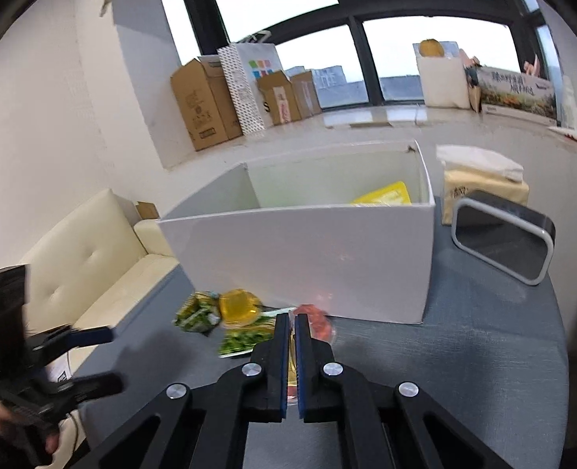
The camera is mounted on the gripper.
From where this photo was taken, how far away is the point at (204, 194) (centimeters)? 33.4 centimeters
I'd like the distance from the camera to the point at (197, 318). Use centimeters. 24.1 centimeters
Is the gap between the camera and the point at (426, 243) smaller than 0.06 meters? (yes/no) No
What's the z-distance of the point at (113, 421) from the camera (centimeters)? 15.3 centimeters
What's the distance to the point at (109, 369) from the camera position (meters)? 0.223 meters
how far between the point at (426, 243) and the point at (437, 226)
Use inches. 7.8 inches
